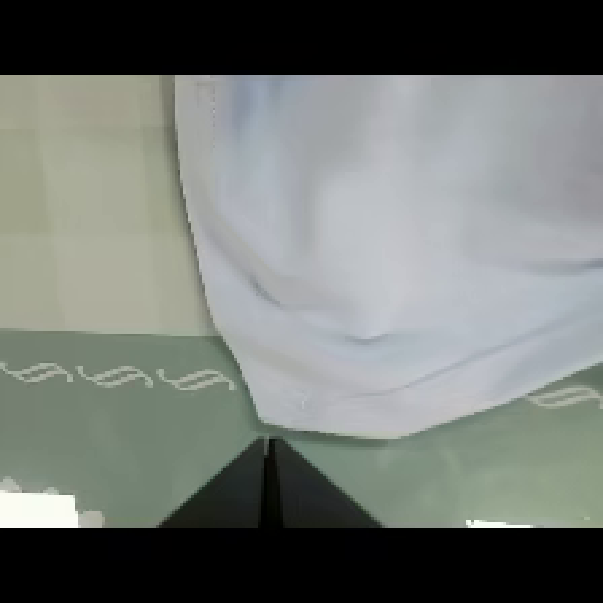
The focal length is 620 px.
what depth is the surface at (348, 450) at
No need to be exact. about 26 centimeters
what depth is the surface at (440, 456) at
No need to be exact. about 26 centimeters
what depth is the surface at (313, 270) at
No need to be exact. about 24 centimeters
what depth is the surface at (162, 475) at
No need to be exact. about 28 centimeters
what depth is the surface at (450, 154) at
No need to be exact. about 22 centimeters
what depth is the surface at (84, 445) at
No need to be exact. about 28 centimeters
